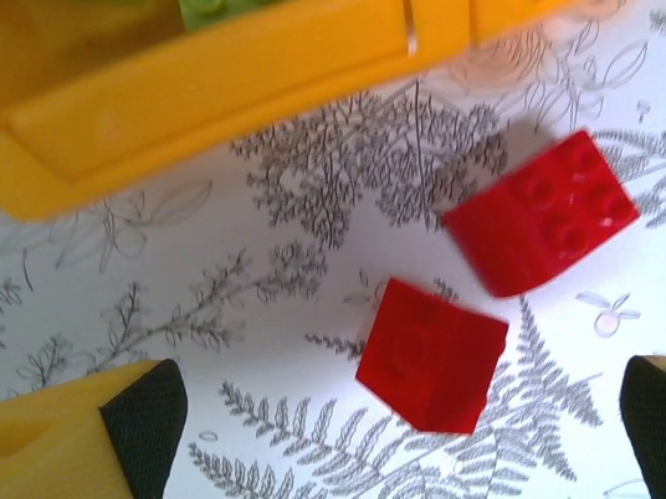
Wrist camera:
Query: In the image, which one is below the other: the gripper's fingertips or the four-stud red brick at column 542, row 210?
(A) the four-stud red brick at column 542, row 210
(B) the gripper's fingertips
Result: B
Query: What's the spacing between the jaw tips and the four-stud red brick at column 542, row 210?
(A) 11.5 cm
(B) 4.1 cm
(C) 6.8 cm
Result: C
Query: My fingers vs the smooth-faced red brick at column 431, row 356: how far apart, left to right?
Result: right 0.8 cm
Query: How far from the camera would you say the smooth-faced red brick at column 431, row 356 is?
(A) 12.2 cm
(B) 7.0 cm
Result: A
